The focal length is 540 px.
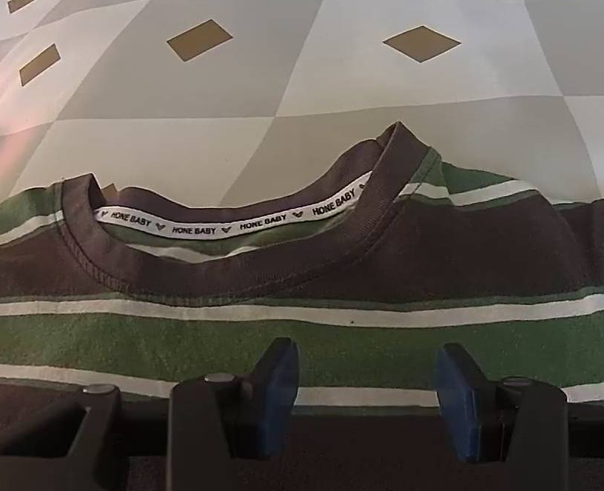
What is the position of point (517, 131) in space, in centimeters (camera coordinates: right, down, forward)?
(10.7, -5.7, 25.8)

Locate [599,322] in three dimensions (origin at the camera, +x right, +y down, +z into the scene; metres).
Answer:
(0.101, 0.027, 0.169)

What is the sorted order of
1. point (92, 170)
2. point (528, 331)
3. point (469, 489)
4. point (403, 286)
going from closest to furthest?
1. point (469, 489)
2. point (528, 331)
3. point (403, 286)
4. point (92, 170)

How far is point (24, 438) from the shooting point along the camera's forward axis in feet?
0.252

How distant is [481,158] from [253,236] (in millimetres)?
111

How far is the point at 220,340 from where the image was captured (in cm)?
19.8

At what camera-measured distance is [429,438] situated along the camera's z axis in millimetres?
162

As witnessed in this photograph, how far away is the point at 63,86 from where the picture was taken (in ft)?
1.345

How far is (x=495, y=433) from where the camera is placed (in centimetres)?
9.0

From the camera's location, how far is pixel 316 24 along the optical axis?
1.358ft

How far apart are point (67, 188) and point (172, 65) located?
165mm

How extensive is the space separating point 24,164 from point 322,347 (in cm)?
27.6

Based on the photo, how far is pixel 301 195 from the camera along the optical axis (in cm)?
23.6

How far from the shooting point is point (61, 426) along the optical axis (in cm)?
8.3

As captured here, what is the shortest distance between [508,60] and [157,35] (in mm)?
282

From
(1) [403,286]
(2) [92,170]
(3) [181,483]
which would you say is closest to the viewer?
(3) [181,483]

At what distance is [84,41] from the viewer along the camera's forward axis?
1.513ft

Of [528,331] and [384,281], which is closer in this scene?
[528,331]

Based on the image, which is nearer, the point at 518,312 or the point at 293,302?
the point at 518,312

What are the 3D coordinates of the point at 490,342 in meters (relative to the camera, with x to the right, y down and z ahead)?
(0.063, 0.033, 0.177)

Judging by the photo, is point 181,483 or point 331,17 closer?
point 181,483

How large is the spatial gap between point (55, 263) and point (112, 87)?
20.4 centimetres

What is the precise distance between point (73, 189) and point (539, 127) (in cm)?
24.2
